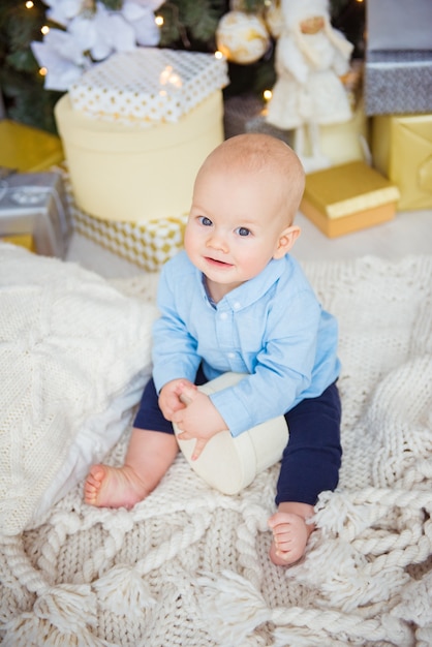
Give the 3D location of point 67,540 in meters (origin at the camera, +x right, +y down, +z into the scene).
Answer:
(-0.20, 0.29, 0.96)

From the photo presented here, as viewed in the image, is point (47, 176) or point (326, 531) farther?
point (47, 176)

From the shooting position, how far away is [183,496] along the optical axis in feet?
3.28

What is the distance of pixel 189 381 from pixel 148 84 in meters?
0.77

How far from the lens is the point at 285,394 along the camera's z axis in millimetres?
977

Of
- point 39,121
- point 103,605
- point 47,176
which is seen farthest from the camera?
point 39,121

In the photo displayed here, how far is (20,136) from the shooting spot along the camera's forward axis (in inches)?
78.6

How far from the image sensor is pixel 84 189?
1.62m

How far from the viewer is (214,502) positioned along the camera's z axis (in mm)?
980

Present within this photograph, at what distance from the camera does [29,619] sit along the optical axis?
0.81 metres

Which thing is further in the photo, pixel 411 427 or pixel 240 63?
pixel 240 63

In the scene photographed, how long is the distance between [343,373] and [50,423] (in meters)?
0.50

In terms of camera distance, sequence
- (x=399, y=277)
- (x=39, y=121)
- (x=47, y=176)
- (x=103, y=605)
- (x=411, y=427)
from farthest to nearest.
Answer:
(x=39, y=121)
(x=47, y=176)
(x=399, y=277)
(x=411, y=427)
(x=103, y=605)

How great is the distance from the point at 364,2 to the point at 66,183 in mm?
897

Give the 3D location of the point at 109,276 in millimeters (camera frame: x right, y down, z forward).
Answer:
(-247, -109, 1659)

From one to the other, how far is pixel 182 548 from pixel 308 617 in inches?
7.4

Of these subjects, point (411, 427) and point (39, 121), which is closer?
point (411, 427)

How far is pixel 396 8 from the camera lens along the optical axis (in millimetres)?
1603

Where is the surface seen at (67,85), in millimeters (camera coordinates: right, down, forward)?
(-341, -548, 1653)

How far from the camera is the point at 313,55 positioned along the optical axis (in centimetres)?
167

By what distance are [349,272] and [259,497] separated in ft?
1.87

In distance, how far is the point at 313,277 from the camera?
143cm

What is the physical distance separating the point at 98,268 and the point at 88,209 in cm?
14
